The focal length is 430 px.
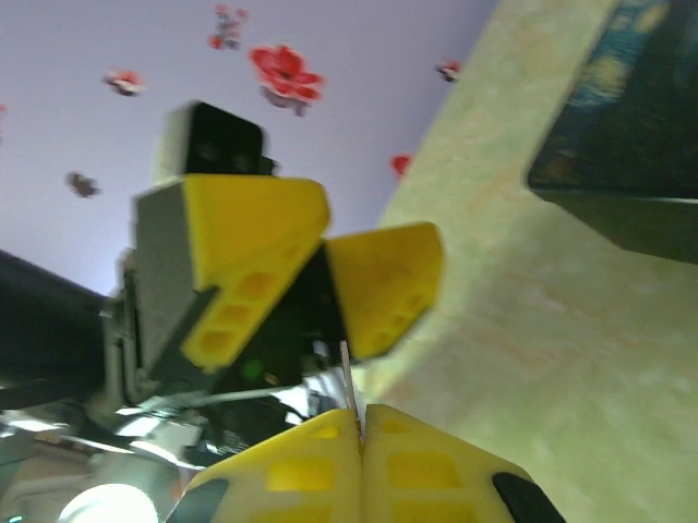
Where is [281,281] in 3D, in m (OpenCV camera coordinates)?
(-0.020, 0.006, 0.120)

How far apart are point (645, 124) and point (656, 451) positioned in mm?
158

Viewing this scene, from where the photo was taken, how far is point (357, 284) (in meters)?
0.184

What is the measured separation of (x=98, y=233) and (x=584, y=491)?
2.241 ft

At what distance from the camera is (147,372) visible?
119 mm

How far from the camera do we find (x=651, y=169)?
0.177 m

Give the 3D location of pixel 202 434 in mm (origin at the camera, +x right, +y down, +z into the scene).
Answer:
(-135, 155, 381)

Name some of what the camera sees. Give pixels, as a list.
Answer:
- tiny thin metal key (347, 381)

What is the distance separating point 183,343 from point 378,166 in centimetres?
64.5

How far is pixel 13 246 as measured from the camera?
0.621 metres

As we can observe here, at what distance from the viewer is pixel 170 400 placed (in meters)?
0.135

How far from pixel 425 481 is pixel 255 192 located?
0.263 feet

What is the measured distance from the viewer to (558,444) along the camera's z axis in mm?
253

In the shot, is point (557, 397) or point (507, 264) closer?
point (557, 397)

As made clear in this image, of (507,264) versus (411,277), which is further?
(507,264)

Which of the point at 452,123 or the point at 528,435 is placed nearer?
the point at 528,435

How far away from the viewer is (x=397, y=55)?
69.2cm

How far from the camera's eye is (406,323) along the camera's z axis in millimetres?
178
